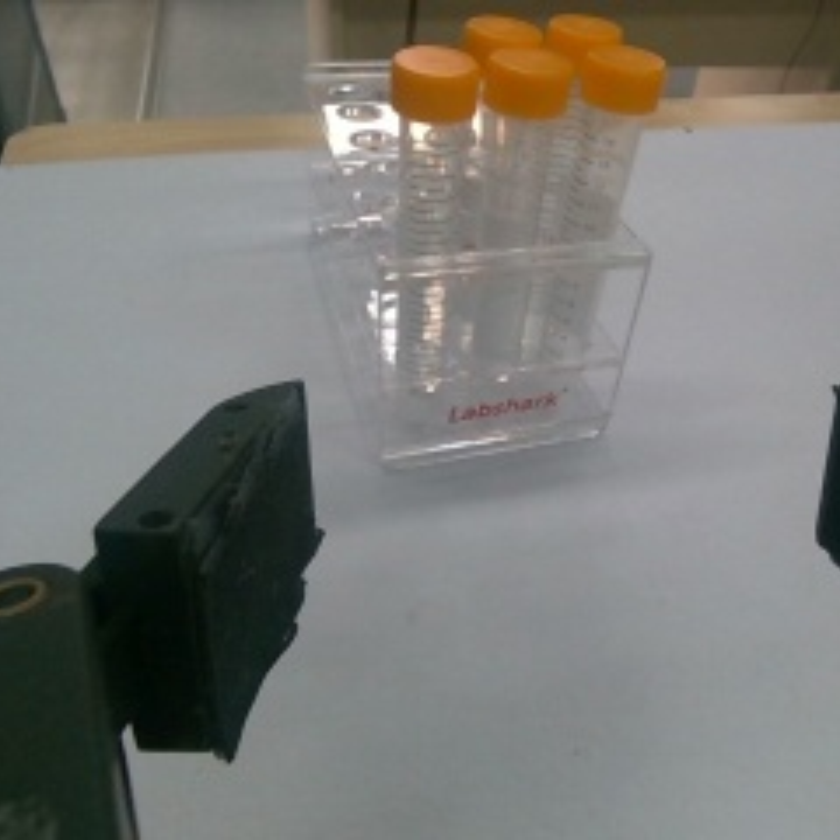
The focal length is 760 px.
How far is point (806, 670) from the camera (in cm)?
20.2
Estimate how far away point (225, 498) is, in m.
0.073
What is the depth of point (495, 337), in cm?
22.8
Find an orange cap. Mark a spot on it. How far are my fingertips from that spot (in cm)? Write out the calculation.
Where the fingertips would meet: at (553, 470), depth ≈ 11.4 cm
Orange cap: at (435, 75), depth ≈ 17.0 cm
Forward = object depth - fingertip depth = 17.0 - 11.4 = 5.6 cm
Right of the fingertips ≈ -2.1 cm
Down from the fingertips ≈ -8.5 cm
Distance = √(forward² + right² + down²) = √(5.6² + (-2.1)² + (-8.5)²) = 10.4 cm
